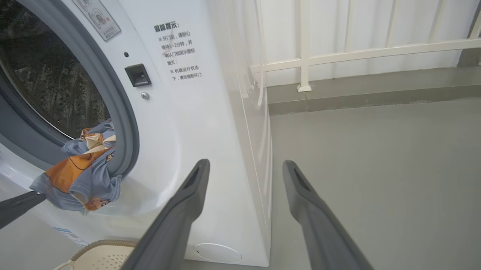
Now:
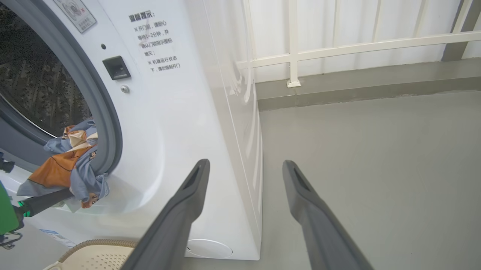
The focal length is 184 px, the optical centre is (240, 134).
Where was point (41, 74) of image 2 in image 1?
[60, 76]
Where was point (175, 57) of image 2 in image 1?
[197, 67]
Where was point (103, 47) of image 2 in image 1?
[126, 55]
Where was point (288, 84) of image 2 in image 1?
[299, 89]
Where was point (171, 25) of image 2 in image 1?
[195, 35]
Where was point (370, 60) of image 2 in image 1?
[383, 65]
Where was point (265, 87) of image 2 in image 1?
[276, 91]
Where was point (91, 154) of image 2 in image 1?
[108, 157]
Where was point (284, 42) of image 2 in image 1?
[295, 47]
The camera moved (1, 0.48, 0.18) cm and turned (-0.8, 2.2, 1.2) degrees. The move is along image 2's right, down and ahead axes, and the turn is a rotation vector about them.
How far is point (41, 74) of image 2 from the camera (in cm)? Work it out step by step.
Same point in image 1: (60, 76)
Lens distortion: too large to triangulate
Depth ≈ 41.9 cm
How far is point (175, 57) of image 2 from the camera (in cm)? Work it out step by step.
Same point in image 1: (197, 67)
Lens distortion: small
Without the rotation = (197, 67) rotated by (0.8, -2.2, -1.2) degrees = (188, 64)
Parallax in x = 188 − 175 = 13 px
Pixels from centre = 188 − 240 = -52 px
Depth = (focal length × move right − pixels from centre × move ahead) / parallax = (184 × 1 − (-52) × 0.18) / 13 = (184 − (-9.36)) / 13 = 193.36 / 13 = 14.9 cm
